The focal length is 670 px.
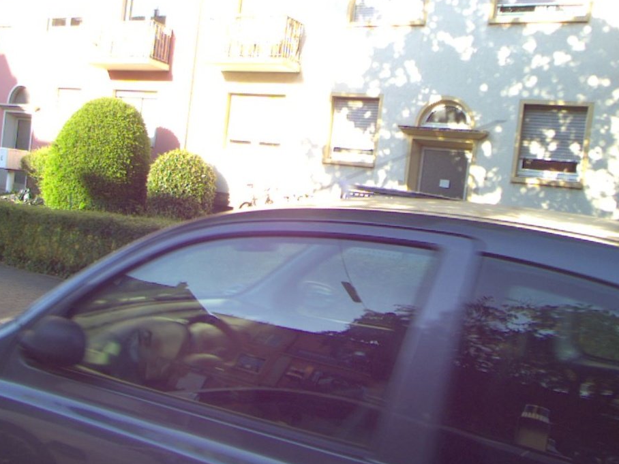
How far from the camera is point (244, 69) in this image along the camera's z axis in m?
15.8

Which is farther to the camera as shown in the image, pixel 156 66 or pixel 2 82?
pixel 2 82

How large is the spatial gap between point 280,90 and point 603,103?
6904 mm

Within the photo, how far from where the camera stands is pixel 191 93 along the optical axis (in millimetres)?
16945

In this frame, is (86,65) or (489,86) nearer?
(489,86)

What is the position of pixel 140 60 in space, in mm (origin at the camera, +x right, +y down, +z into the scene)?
(-4286, -4158, 16653)

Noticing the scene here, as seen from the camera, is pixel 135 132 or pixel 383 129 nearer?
pixel 383 129

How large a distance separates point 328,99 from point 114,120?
5017 millimetres

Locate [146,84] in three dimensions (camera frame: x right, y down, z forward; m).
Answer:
(-4.39, -3.80, 17.70)

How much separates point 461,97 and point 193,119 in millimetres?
6824

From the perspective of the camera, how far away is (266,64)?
14.9m

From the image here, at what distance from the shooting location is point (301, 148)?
15.5 m

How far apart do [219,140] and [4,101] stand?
335 inches

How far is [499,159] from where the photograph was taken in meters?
13.4

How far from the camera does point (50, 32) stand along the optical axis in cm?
1975

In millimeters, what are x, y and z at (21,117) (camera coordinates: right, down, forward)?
(-8993, -3427, 20335)

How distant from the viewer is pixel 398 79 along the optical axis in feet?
47.4

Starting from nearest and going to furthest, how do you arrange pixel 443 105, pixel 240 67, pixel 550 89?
pixel 550 89
pixel 443 105
pixel 240 67

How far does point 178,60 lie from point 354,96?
5142 millimetres

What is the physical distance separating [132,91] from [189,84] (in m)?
2.09

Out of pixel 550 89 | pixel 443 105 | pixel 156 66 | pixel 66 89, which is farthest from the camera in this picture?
pixel 66 89

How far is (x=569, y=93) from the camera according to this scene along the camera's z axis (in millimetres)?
12844

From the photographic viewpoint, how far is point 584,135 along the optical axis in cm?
1287
